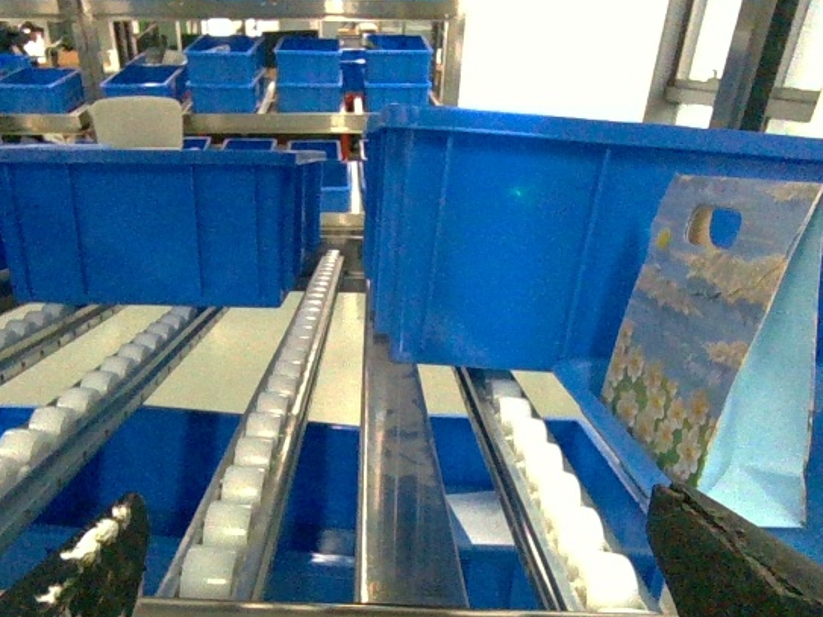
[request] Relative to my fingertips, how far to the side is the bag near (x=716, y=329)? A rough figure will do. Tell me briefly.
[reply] Something like 16 cm right.
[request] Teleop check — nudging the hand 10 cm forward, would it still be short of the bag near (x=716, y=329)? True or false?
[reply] true
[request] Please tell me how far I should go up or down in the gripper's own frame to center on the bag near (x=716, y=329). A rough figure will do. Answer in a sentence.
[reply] The gripper should go 6 cm down.
